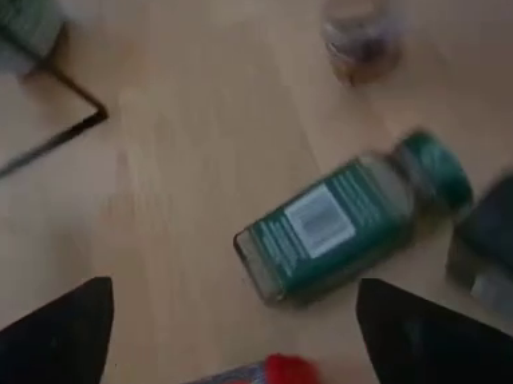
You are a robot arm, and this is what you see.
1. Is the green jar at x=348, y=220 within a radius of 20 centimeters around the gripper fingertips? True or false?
True
